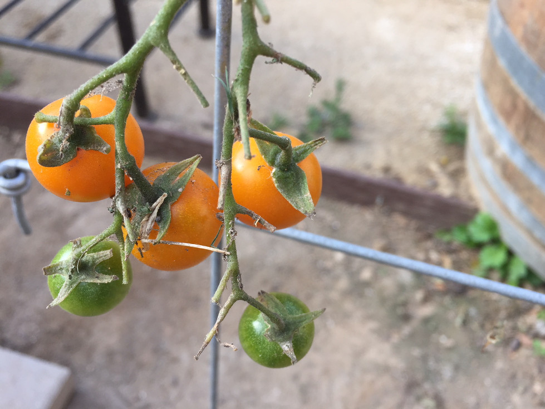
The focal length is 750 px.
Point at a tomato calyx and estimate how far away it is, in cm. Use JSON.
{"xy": [156, 209], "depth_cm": 15.6}
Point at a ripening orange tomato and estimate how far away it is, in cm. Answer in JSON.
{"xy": [86, 163], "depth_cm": 16.2}
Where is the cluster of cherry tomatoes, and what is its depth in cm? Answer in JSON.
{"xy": [183, 218], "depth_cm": 16.3}
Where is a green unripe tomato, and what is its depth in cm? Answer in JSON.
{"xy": [93, 291], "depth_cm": 18.7}
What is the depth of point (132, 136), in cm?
16.6
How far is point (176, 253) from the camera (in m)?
0.166
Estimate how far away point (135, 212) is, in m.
0.158
